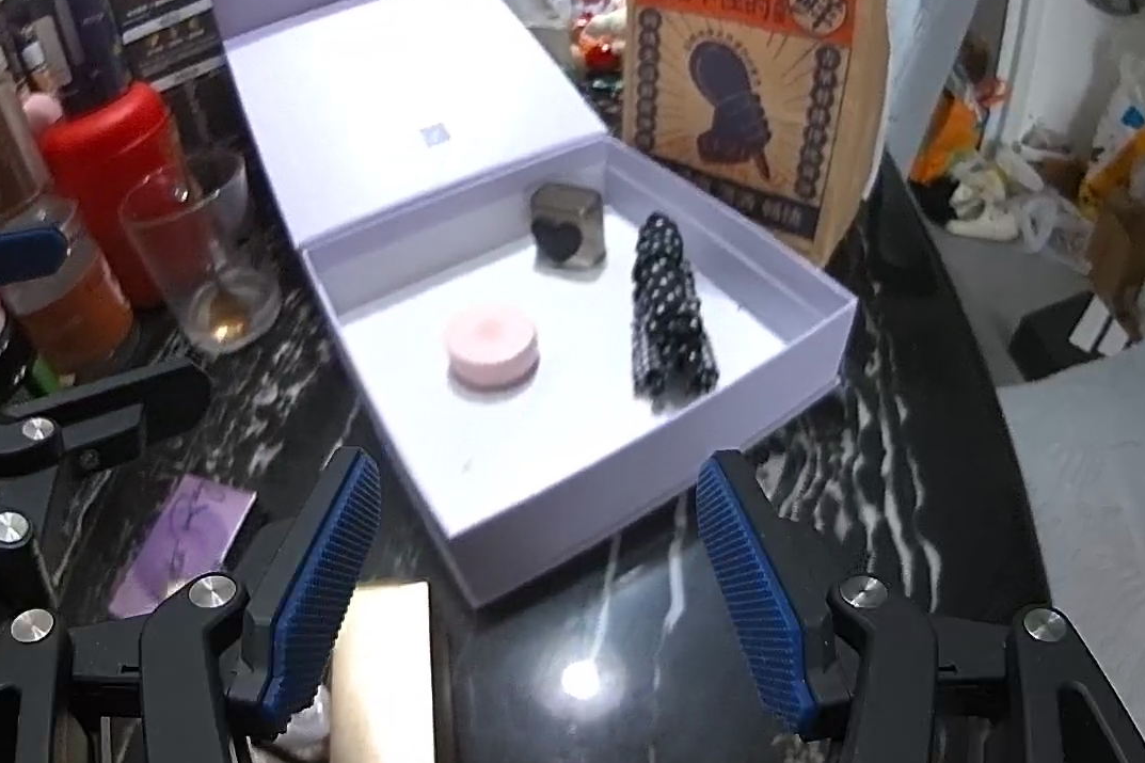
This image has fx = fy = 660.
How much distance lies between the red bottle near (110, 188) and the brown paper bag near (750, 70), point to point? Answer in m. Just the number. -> 0.418
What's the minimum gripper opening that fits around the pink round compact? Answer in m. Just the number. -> 0.049
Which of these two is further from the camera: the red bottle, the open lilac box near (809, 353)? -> red bottle
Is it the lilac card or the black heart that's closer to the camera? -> lilac card
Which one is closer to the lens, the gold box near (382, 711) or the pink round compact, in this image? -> gold box
